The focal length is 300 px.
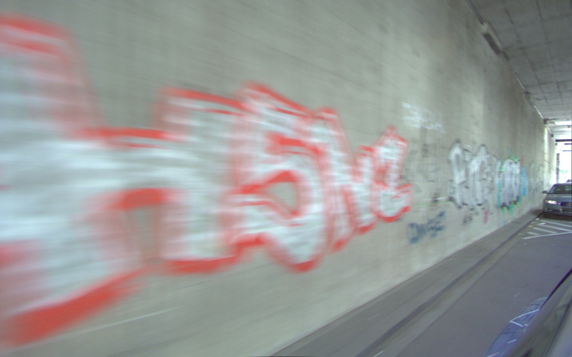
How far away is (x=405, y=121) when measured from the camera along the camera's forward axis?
3992 millimetres

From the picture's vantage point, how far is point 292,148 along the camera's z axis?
98.2 inches

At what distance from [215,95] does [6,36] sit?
1013 millimetres

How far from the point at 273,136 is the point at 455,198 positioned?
15.2 ft

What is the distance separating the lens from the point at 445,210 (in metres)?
5.17

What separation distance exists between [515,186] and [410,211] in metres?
8.68

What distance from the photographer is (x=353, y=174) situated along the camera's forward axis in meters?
3.14

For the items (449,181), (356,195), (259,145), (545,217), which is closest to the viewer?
(259,145)

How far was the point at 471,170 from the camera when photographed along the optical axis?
6.29m

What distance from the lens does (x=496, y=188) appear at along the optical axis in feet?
26.3

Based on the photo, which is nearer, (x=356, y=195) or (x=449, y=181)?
(x=356, y=195)

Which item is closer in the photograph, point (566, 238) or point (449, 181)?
point (449, 181)

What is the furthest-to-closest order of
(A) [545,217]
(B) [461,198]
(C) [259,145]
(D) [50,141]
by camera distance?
(A) [545,217], (B) [461,198], (C) [259,145], (D) [50,141]

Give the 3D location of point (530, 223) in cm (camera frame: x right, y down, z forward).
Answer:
(811, 152, 968)

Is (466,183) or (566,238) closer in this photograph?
(466,183)

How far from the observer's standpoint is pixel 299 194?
2.54 m

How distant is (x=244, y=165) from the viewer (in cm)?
214

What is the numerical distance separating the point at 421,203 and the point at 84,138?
4316 millimetres

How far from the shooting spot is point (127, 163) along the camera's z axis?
5.17ft

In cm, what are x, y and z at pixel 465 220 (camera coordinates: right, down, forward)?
(373, 89, 601)

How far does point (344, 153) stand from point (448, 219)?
3397 mm

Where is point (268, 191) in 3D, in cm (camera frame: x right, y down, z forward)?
(-10, 12, 227)

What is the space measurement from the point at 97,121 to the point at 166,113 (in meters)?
0.35
